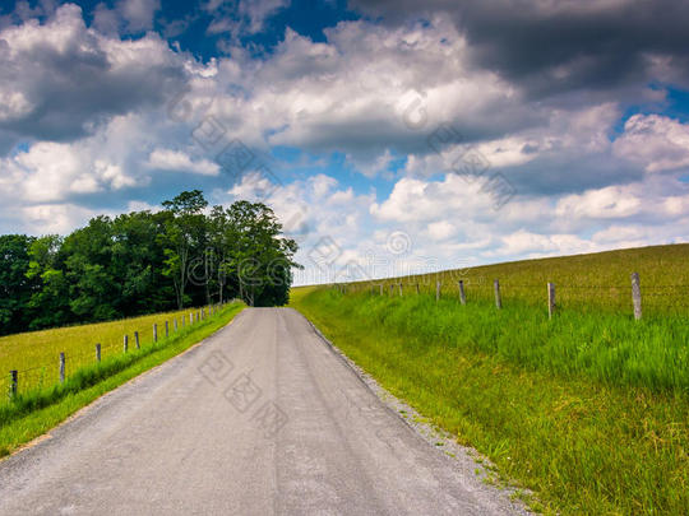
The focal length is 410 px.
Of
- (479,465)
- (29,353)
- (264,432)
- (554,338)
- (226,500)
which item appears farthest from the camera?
(29,353)

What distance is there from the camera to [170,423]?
23.3 feet

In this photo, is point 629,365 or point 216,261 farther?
point 216,261

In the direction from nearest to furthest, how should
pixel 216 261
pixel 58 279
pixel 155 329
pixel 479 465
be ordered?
pixel 479 465 → pixel 155 329 → pixel 58 279 → pixel 216 261

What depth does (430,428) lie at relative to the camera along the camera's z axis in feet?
22.2

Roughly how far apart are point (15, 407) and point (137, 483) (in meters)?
5.72

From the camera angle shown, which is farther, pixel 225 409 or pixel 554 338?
pixel 554 338

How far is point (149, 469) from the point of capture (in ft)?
17.0

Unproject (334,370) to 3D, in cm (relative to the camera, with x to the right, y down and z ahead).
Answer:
(-28, 318, 1169)

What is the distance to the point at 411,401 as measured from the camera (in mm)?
8322

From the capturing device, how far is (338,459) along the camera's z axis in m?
5.47

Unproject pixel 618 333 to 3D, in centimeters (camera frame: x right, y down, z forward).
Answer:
(566, 157, 870)

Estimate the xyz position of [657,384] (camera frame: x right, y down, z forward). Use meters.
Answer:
(5.06, 2.05, 6.80)

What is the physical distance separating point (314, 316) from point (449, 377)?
23.3 metres

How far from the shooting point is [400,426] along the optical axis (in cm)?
686

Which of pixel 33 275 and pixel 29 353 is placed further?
pixel 33 275

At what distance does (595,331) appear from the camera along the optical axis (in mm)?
9129

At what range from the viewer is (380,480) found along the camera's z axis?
4.83 metres

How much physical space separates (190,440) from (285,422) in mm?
1550

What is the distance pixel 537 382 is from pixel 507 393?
30.1 inches

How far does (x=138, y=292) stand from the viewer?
5705cm

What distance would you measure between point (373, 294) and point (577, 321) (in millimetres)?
19883

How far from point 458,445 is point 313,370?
6180 millimetres
